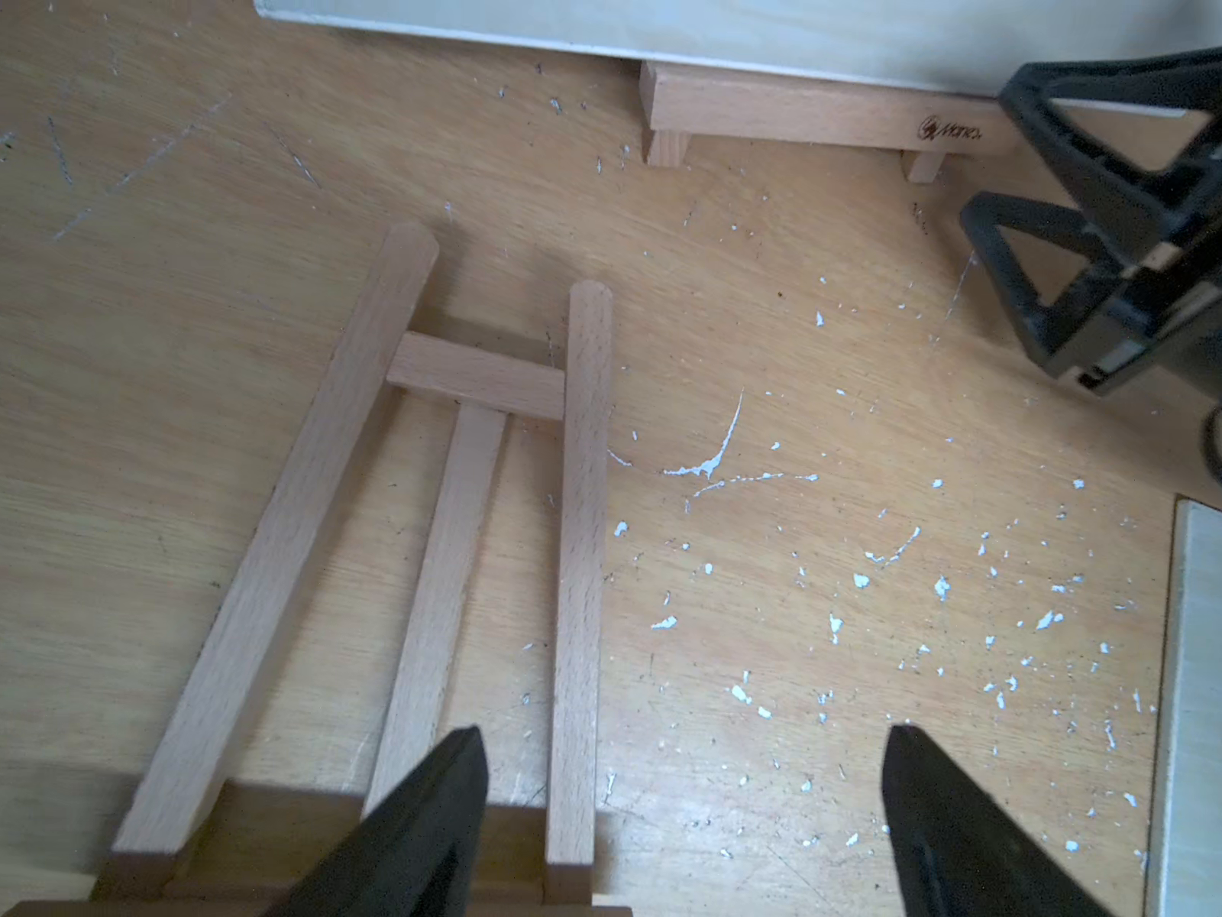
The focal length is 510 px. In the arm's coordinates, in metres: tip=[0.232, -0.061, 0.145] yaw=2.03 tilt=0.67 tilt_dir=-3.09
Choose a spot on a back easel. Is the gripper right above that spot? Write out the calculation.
Back easel: pixel (500, 387)
Spot straight below the gripper: (587, 639)
Gap right in the image ≈ -0.036 m
Gap up in the image ≈ 0.092 m
Image right, in the arm's axes = (cos(yaw), sin(yaw)) = (cos(2.03), sin(2.03)) = (-0.443, 0.896)
Image up, in the arm's axes = (-sin(yaw), cos(yaw)) = (-0.896, -0.443)
Move = gap right × image right + gap up × image up = -0.036 × (-0.443, 0.896) + 0.092 × (-0.896, -0.443) = (-0.066, -0.073) m
Goal = tip + move = (0.232, -0.061) + (-0.066, -0.073) = (0.166, -0.134) m
Length of the move = √((-0.066)² + (-0.073)²) = 0.098 m
Lined up (within 0.02 m)? 0.098 ≥ 0.02, so no
